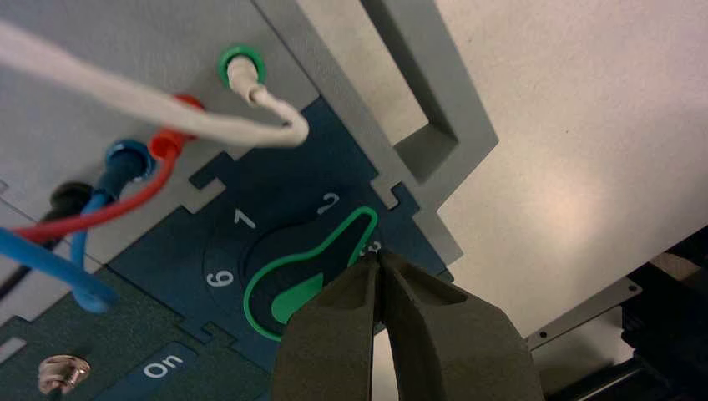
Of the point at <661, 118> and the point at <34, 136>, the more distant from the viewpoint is the point at <661, 118>.
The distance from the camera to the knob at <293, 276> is 0.13m.
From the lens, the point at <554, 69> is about 0.23m away.
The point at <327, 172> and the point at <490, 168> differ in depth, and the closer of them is the point at <327, 172>.
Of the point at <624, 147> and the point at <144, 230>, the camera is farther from the point at <624, 147>.
